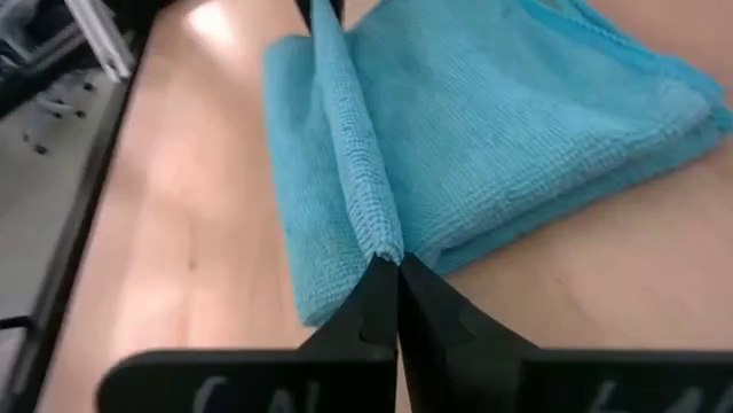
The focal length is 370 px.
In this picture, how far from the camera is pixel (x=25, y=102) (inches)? About 17.8in.
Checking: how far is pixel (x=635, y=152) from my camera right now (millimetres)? About 104mm.
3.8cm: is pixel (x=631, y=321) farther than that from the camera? Yes.
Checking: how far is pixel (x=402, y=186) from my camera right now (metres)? About 0.133m.
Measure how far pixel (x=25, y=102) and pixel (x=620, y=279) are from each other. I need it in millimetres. About 616mm.
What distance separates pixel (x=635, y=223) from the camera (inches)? About 4.0in.
